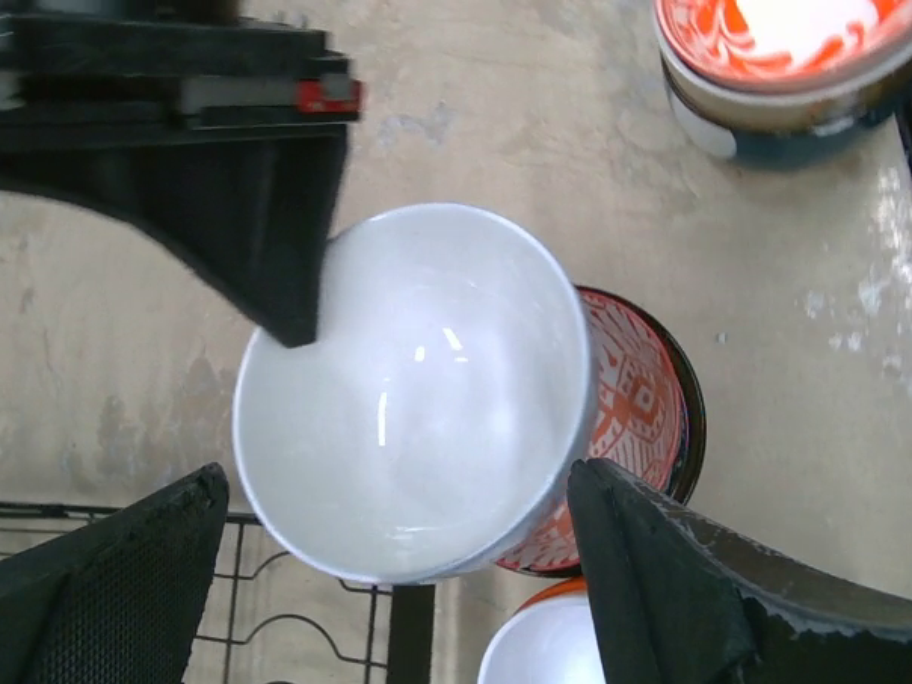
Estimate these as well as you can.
Would a 0.15 meters slot accommodate the white bowl at (414, 422) widthwise? Answer: Yep
The orange bowl at (766, 46) or the white bowl at (414, 422), which one's closer? Answer: The white bowl
